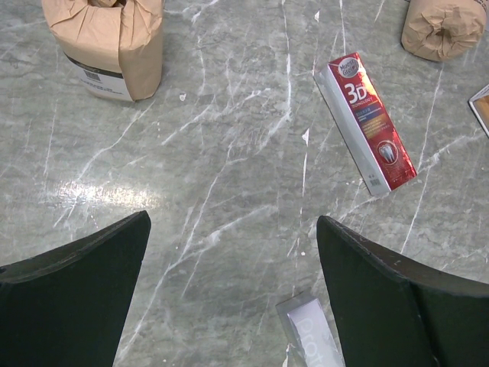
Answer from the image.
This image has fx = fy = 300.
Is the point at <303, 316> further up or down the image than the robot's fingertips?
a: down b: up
a
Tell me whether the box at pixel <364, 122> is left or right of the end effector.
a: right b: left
a
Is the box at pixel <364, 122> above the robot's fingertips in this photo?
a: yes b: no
a
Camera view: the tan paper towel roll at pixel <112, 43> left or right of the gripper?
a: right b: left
b
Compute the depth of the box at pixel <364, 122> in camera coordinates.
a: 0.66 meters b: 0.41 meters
b
